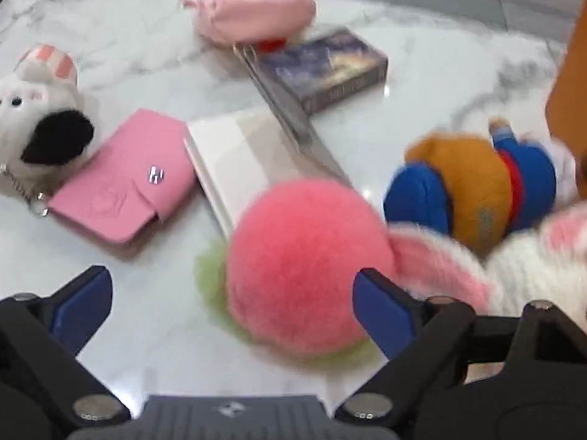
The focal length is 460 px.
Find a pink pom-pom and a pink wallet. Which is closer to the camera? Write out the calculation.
Pink pom-pom: at (302, 243), depth ≈ 18.9 cm
Pink wallet: at (141, 174), depth ≈ 28.8 cm
Comparison: 18.9 < 28.8
Closer: pink pom-pom
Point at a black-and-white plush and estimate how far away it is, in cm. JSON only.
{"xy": [32, 126], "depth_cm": 27.8}
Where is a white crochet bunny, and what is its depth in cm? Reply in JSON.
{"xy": [561, 262], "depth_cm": 13.3}
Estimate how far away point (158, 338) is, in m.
0.238
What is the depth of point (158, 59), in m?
0.410
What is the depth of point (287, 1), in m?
0.345
